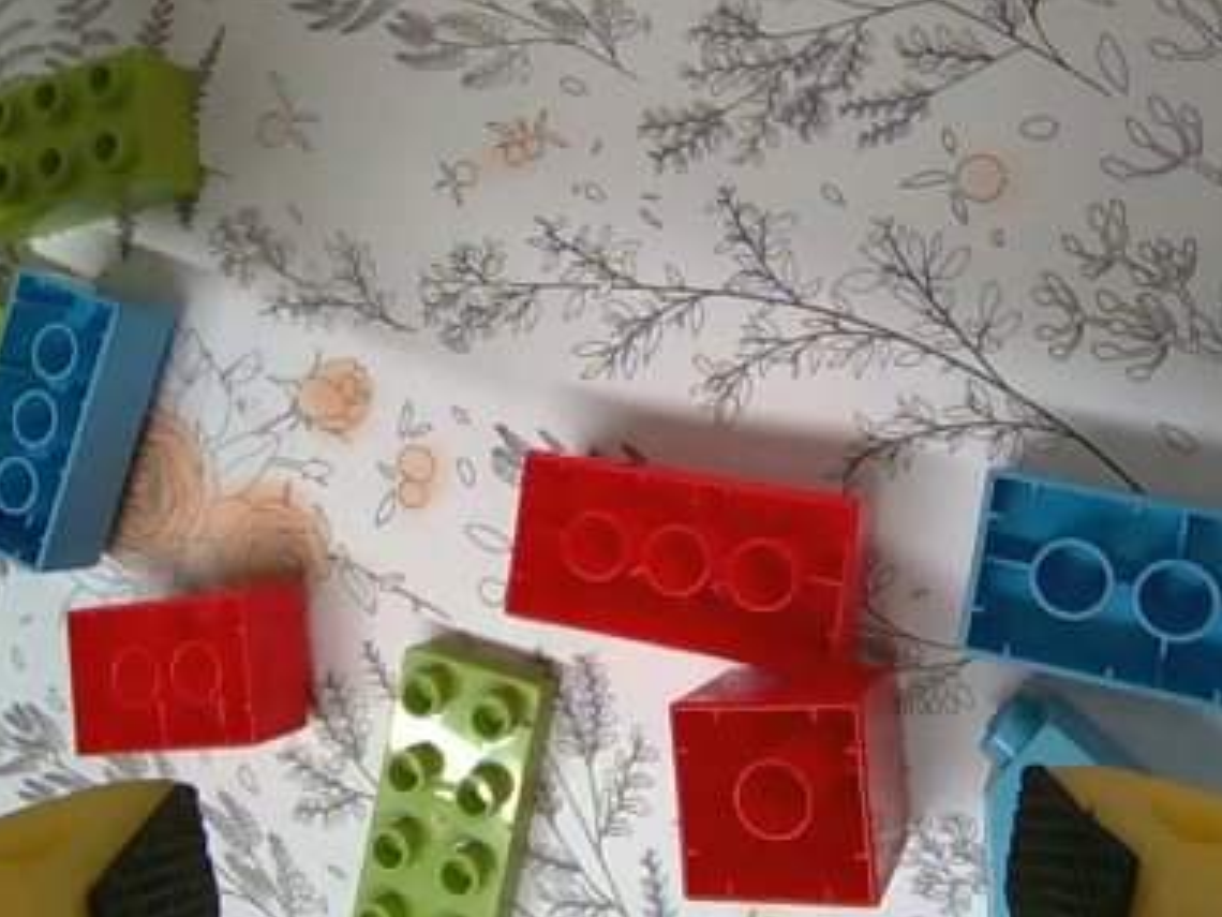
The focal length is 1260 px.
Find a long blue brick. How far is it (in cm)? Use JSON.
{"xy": [75, 368], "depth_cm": 28.4}
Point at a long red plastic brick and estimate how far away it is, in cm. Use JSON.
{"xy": [702, 564], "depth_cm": 22.9}
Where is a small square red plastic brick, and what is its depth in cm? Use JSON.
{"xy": [789, 764], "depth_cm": 20.1}
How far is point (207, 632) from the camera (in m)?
0.26
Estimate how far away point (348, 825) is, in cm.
27.3
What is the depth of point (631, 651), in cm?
25.3
